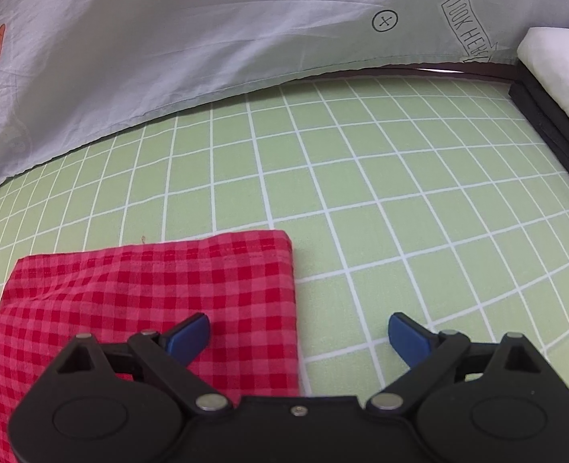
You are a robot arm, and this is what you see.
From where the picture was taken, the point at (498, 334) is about 0.139 meters away.
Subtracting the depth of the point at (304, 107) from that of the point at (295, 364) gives -0.145 meters.
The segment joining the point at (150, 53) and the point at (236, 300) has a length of 0.260 meters.
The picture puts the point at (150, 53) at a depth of 0.242 meters.
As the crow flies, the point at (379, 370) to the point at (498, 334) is 0.081 meters.
